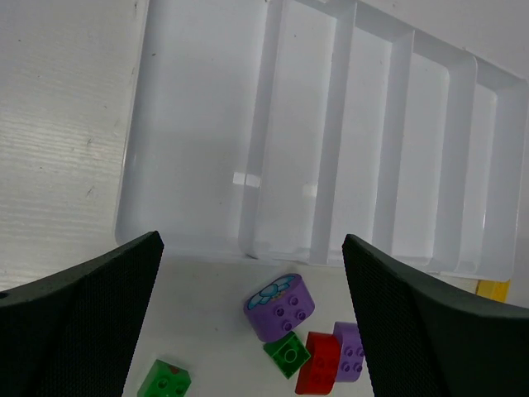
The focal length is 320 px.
> Looking at this image, if the gripper moves 2in forward, will the fingertips travel beyond the purple brick located at (283, 303)? (Y/N)
Y
> Based on the image, should the gripper go right or left to steer clear of the small green block located at (287, 351)?
left
> If the robot moves its gripper to the left, does the gripper head toward the purple brick located at (283, 303)? (Y/N)
N
